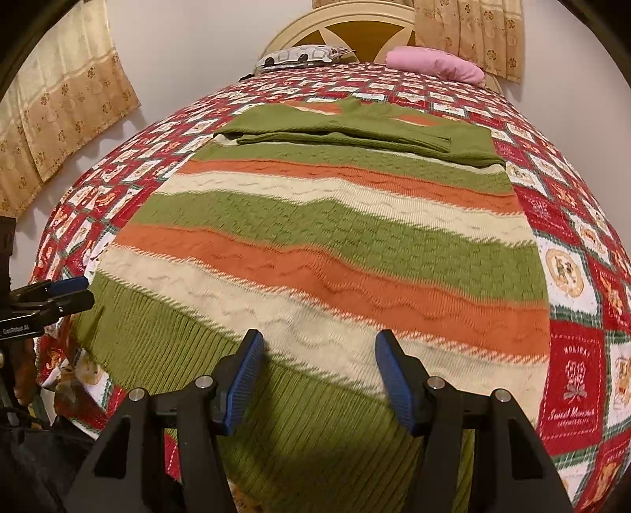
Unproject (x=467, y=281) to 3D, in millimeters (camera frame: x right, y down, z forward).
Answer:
(96, 6, 133)

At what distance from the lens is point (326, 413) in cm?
10.7

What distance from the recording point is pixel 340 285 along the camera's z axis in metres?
0.143

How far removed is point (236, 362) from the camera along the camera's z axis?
8.9 cm

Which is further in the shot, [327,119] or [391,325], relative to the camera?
[327,119]

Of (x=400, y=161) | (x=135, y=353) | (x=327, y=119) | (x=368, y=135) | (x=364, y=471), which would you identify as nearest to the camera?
(x=364, y=471)

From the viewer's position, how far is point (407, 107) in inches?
14.72

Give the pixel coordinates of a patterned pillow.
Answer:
[299,55]

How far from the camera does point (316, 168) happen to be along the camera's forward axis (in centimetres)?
22.8

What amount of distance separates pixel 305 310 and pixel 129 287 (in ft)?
0.549

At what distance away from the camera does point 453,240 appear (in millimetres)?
152

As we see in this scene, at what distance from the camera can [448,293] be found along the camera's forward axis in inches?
5.17

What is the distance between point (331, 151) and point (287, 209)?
114 millimetres

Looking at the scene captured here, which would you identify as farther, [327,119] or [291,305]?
[327,119]

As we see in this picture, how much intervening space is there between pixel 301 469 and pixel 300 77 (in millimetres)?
1157

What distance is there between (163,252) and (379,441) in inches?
8.44

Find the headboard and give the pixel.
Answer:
[347,28]

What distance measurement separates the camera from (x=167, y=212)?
0.721 feet

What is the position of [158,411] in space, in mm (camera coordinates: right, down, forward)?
(-54, 48, 59)

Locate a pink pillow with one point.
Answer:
(434,65)

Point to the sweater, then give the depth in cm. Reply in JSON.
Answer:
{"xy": [335, 236], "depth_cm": 16.0}
